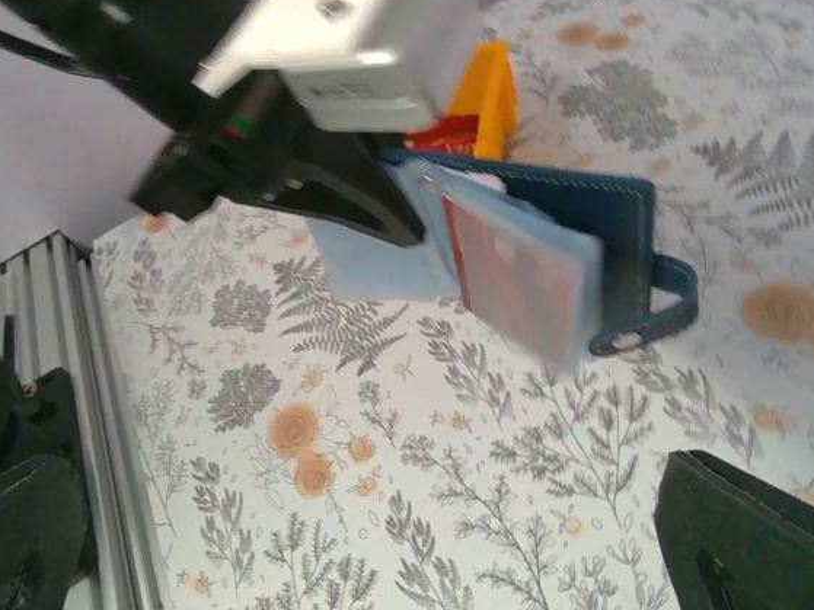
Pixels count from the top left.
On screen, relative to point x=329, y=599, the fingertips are higher.
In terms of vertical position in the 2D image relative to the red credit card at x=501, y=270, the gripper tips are further down.
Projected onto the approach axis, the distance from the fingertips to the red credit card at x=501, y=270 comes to 0.131 m.
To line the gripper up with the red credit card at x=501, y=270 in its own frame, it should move 0.044 m to the right and 0.026 m down.
